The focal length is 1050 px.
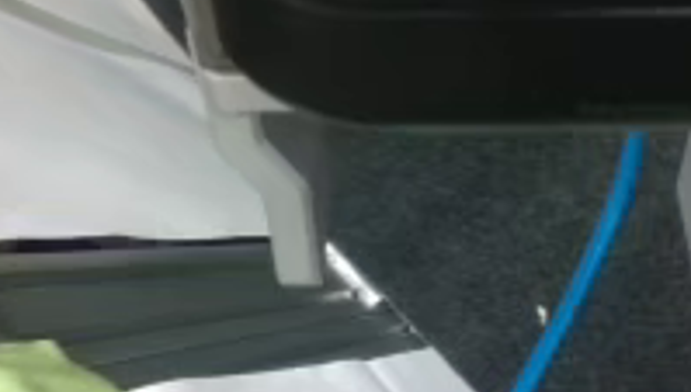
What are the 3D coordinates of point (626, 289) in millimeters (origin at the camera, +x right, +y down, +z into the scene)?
(163, 54, 601)

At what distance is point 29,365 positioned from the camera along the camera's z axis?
13.92 inches

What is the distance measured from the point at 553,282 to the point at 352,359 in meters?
0.147

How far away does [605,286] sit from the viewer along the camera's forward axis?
0.605 meters

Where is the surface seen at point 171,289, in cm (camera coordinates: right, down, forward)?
(-7.8, 4.2, 48.2)

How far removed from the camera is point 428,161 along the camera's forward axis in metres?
0.635

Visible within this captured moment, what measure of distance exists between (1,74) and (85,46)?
0.378 ft

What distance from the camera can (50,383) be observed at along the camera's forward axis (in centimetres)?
35.1

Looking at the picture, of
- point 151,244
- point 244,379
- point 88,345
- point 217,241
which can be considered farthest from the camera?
point 217,241

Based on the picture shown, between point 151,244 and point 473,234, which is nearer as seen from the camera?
point 151,244

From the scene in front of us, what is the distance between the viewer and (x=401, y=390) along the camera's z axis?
54.1 cm

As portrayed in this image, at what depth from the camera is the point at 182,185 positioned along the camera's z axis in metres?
0.568

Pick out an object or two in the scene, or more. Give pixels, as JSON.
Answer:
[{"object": "blue cable", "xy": [553, 341]}]

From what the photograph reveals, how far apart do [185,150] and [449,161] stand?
15.4 centimetres

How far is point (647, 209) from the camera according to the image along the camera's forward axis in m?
0.593

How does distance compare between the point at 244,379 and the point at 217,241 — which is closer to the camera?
the point at 244,379

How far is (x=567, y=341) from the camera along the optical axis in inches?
24.11

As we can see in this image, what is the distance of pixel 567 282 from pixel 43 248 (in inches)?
12.11
